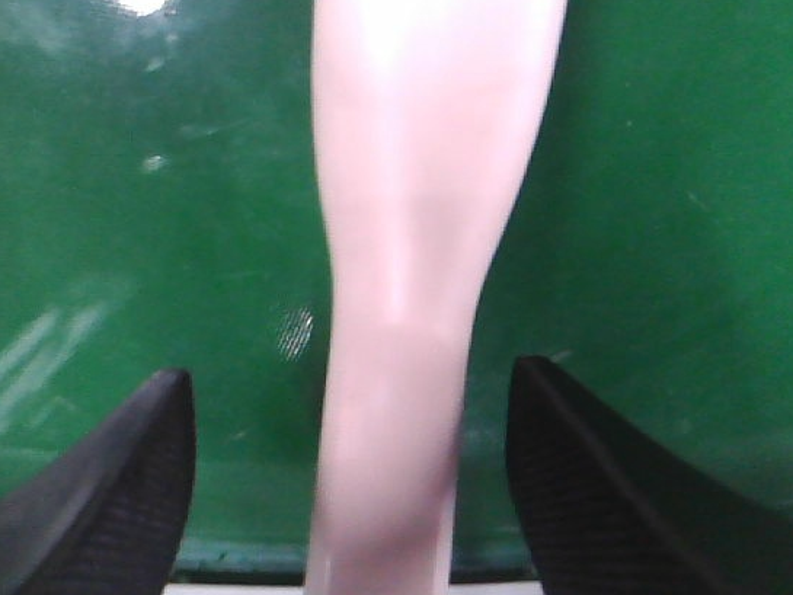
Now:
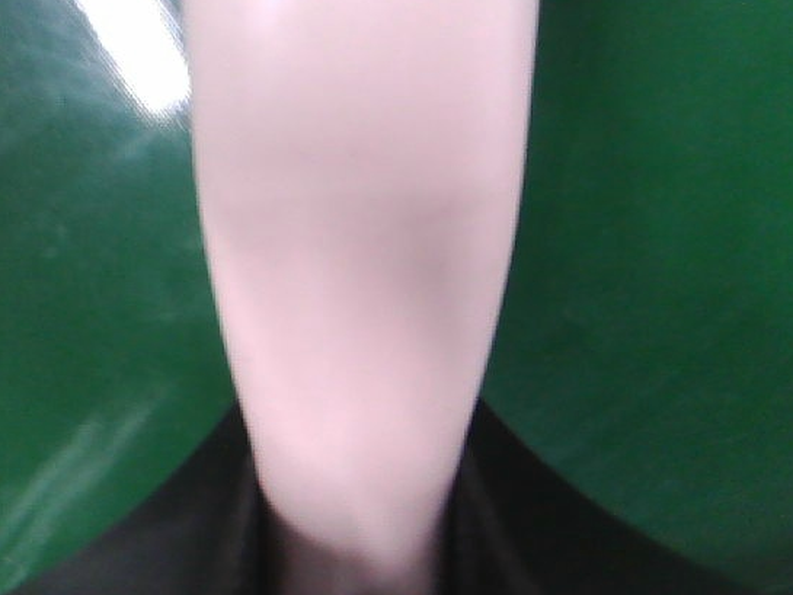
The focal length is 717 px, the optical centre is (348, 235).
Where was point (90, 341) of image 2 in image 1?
[174, 170]
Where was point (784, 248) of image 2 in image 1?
out of view
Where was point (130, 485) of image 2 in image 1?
[194, 328]
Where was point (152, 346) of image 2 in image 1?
[239, 184]
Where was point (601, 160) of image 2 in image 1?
[747, 35]
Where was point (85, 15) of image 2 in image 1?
out of view
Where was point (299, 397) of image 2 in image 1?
moved
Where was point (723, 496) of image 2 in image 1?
[783, 394]
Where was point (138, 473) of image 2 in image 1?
[205, 317]
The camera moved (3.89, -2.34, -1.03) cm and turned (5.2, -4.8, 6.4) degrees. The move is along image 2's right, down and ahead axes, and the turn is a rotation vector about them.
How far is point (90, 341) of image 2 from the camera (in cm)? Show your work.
In image 1: (174, 170)
Lens distortion: small
Without the rotation = (174, 170) rotated by (-5.2, 4.8, -6.4) degrees = (234, 252)
Parallax in x = 234 - 90 = 144 px
Pixels from centre = 234 - 348 = -114 px
Depth = (focal length × move right - pixels from centre × move ahead) / parallax = (717 × 3.89 - (-114) × (-1.03)) / 144 = (2789.13 - 117.42) / 144 = 2671.71 / 144 = 18.6 cm
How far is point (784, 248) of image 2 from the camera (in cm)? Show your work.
In image 1: out of view, so can't triangulate
Depth ≈ 17.2 cm
